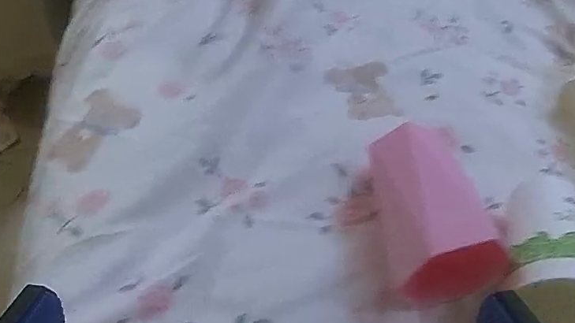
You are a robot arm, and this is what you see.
width of the pink cup in scene = 5.9 centimeters
distance between the floral bedsheet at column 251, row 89 and the pink cup at column 428, row 215 = 16.4 centimeters
farther one between the pink cup and the floral bedsheet = the floral bedsheet
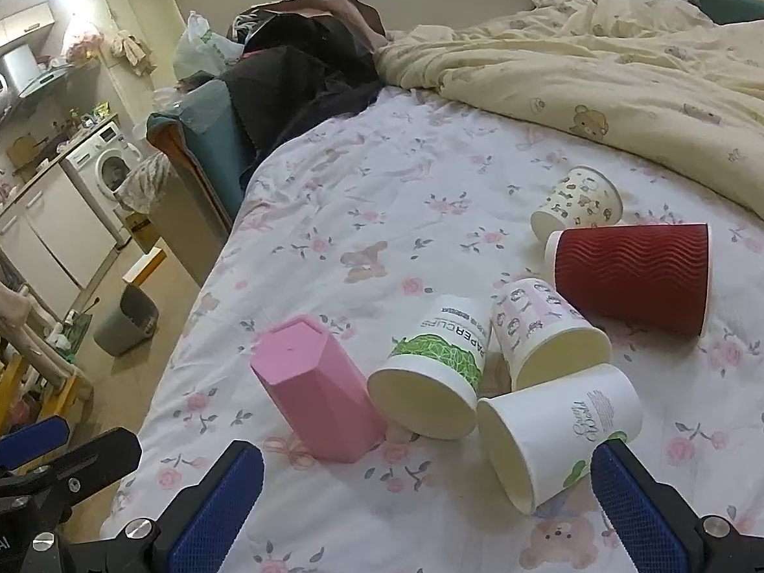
distance between the pink cup at column 317, row 398 and the small patterned cup at column 579, row 203 = 27.0 centimeters
farther one between the green-printed paper cup at column 437, row 368 and the small patterned cup at column 579, row 203 = the small patterned cup
